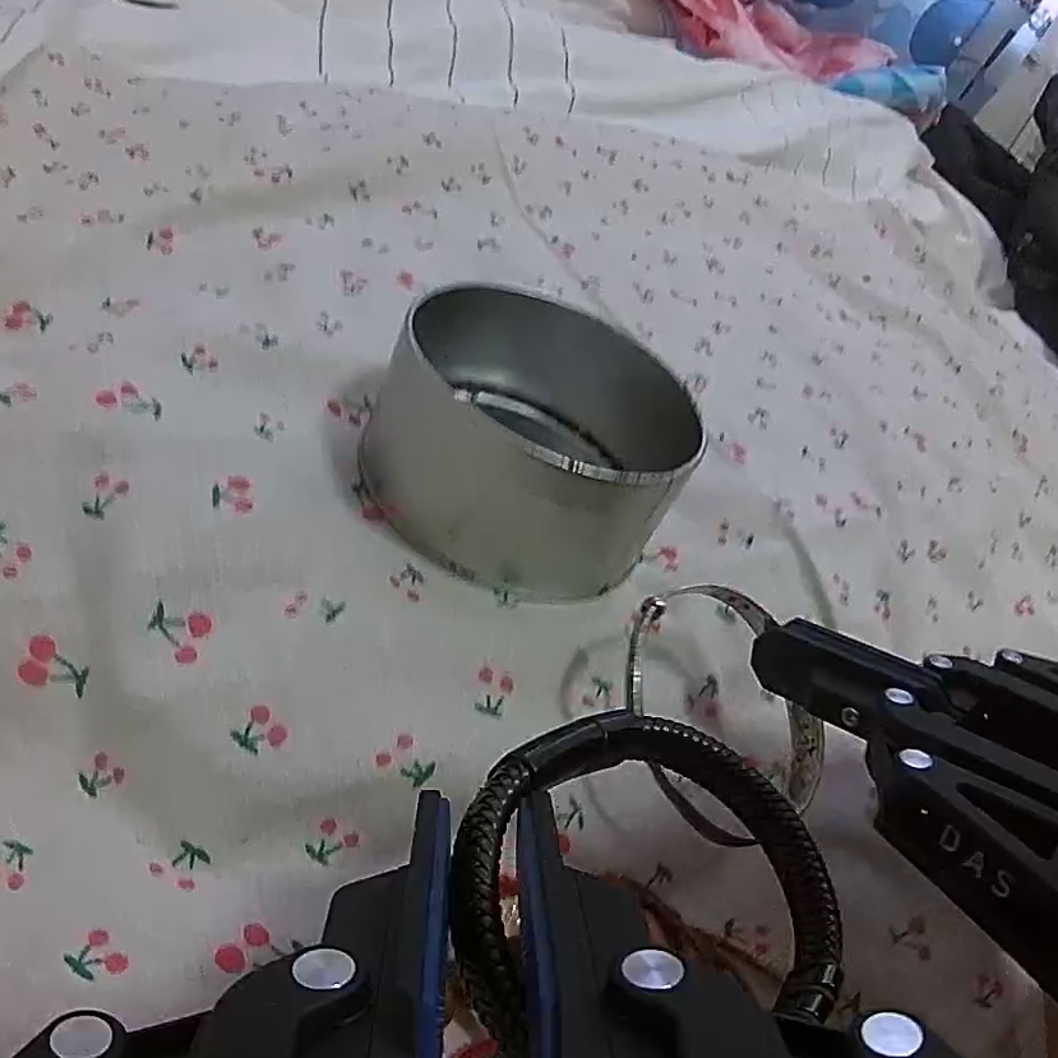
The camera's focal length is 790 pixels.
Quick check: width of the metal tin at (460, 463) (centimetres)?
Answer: Around 8.8 centimetres, I'd say.
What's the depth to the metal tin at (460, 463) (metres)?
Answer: It's about 0.205 metres away.
